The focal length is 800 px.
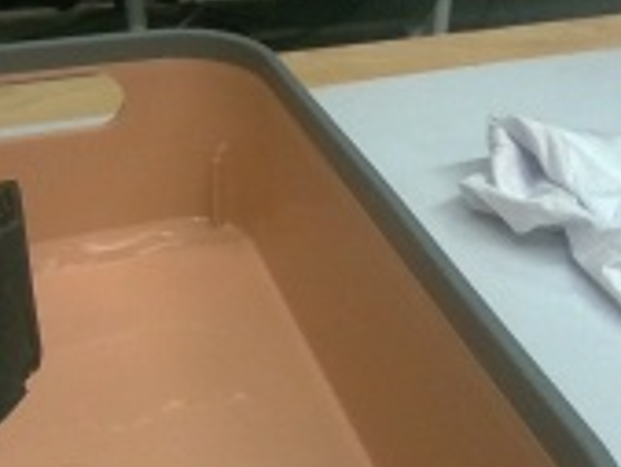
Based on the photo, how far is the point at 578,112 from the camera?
46.8 cm

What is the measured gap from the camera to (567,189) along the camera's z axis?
1.193 feet

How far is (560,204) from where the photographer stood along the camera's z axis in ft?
1.117

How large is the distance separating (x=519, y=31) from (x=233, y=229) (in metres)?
0.373

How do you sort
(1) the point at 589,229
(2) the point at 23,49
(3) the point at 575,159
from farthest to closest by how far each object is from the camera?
(3) the point at 575,159, (1) the point at 589,229, (2) the point at 23,49

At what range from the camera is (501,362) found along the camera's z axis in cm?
17.7

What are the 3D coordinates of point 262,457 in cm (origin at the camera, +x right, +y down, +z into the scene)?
(-1.5, 7.2, 26.1)

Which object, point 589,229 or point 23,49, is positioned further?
point 589,229

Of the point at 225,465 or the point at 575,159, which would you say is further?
the point at 575,159

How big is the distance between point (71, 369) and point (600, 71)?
1.288 feet

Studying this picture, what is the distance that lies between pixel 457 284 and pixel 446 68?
15.55 inches

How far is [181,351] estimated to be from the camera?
0.298 meters

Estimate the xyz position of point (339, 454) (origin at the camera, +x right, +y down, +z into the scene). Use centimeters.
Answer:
(1.0, 7.1, 26.2)

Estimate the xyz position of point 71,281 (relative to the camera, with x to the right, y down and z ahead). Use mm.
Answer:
(-95, 19, 328)

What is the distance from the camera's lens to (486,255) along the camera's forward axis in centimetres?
35.3

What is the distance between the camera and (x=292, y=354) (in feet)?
0.977

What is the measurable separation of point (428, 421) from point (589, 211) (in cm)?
16.9

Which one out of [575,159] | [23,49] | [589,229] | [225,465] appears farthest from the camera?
[575,159]

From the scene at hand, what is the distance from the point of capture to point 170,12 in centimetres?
213.8

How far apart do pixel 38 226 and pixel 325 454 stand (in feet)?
0.516

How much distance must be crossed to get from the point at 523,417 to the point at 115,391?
0.159m

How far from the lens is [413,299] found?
212mm
